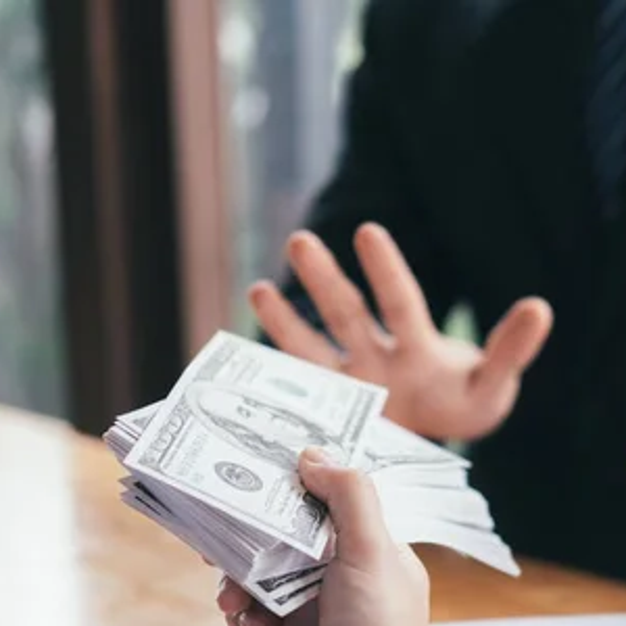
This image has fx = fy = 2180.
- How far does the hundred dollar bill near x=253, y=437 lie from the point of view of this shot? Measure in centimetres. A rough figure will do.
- Looks like 94 centimetres.
